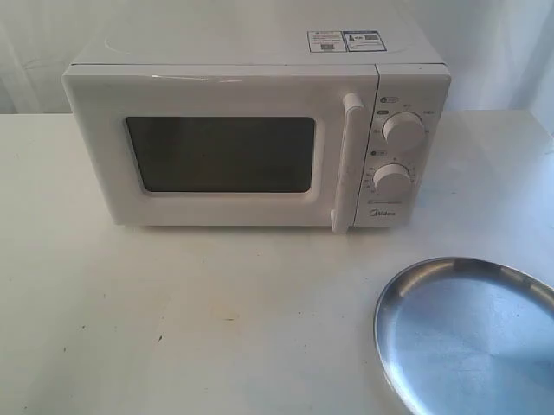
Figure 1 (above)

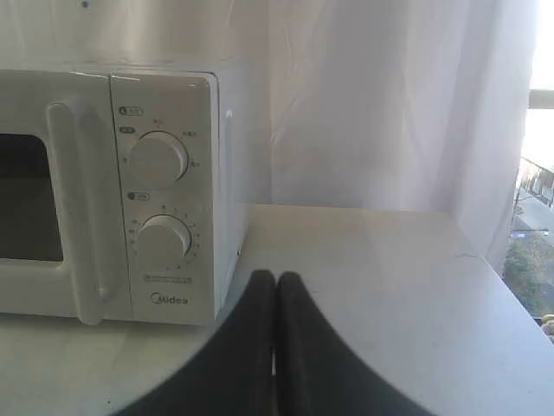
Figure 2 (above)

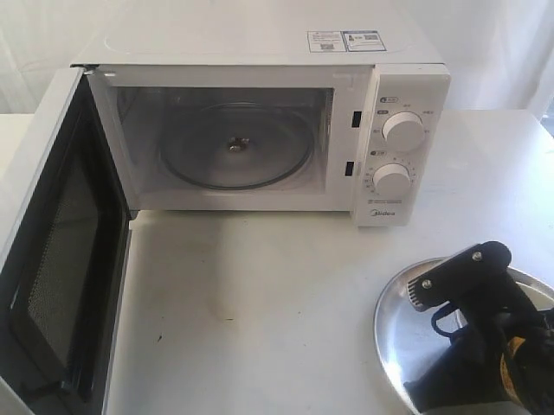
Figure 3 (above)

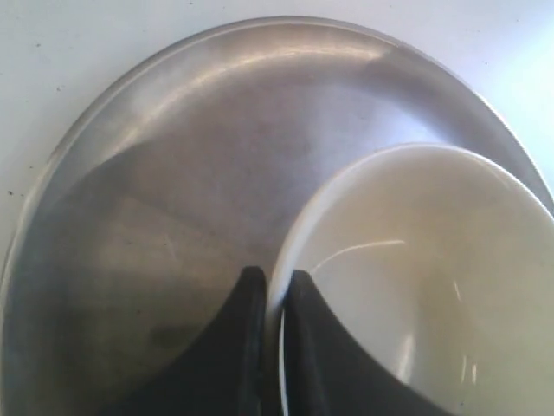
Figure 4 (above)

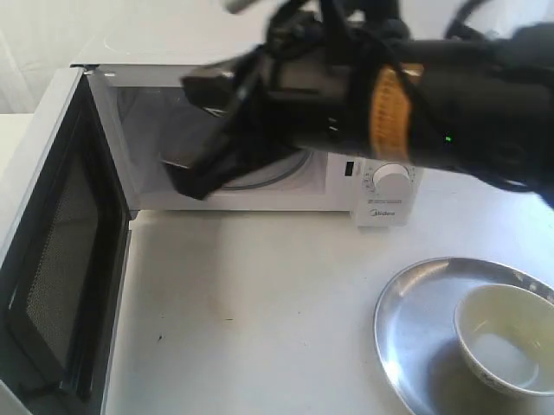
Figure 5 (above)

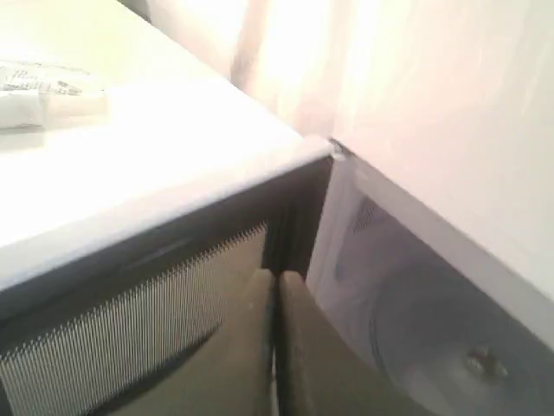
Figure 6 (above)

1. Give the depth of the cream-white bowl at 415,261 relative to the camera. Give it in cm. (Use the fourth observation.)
approximately 16.8 centimetres
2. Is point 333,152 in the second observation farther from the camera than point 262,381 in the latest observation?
yes
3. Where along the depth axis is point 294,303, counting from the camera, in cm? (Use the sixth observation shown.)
approximately 9.5 centimetres
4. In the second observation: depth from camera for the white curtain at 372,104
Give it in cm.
approximately 57.1 centimetres
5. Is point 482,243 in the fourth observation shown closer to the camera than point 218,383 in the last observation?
no
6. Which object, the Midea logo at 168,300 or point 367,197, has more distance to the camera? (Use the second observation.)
point 367,197
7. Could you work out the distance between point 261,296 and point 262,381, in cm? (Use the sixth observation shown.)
approximately 3.1 centimetres
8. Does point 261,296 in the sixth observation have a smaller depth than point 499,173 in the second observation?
yes
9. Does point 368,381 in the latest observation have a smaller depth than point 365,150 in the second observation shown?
yes
